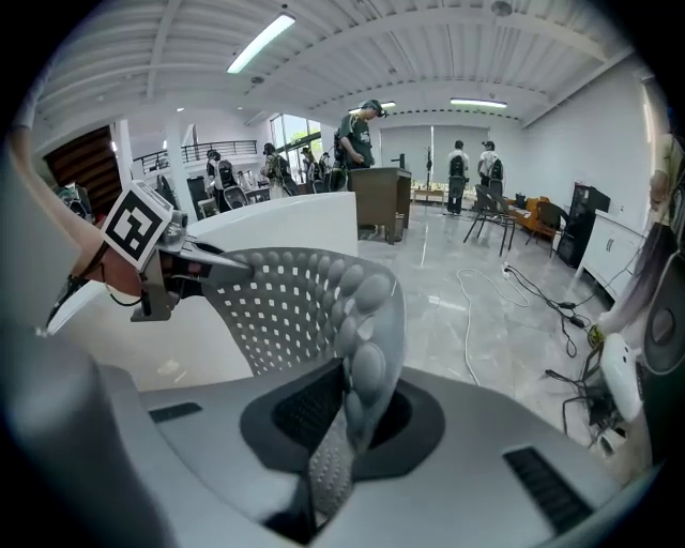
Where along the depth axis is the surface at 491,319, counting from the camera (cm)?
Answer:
approx. 67.8 cm
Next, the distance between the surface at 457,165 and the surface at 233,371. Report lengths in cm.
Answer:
approx. 434.5 cm
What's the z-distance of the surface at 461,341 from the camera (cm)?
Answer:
approx. 61.3 cm
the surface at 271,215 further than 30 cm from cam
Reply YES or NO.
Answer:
YES
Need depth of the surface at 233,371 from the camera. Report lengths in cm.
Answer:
approx. 40.3 cm
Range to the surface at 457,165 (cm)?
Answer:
approx. 253.8 cm
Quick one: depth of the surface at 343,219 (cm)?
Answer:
approx. 72.3 cm
